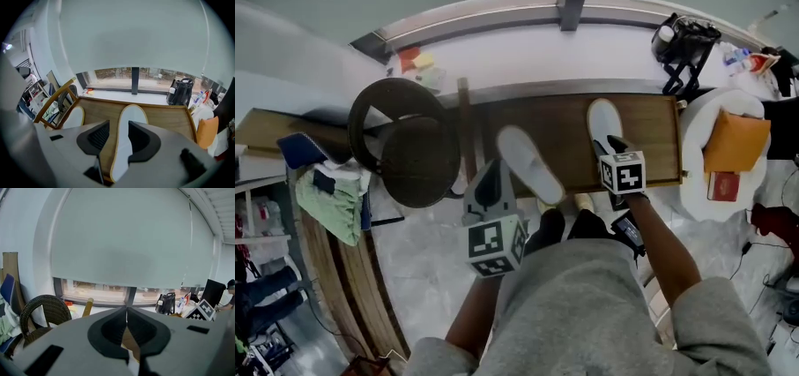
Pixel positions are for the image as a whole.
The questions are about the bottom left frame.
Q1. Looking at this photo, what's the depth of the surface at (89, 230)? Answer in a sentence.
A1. The z-distance from the camera to the surface at (89, 230) is 0.469 m.

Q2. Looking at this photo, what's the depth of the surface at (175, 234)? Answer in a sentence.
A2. The z-distance from the camera to the surface at (175, 234) is 0.523 m.

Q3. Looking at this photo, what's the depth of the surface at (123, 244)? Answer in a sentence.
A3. The z-distance from the camera to the surface at (123, 244) is 0.541 m.

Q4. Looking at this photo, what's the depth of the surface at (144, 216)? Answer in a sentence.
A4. The z-distance from the camera to the surface at (144, 216) is 0.447 m.

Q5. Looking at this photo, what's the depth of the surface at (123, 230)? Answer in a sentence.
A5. The z-distance from the camera to the surface at (123, 230) is 0.494 m.

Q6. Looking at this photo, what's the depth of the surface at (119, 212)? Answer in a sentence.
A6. The z-distance from the camera to the surface at (119, 212) is 0.423 m.

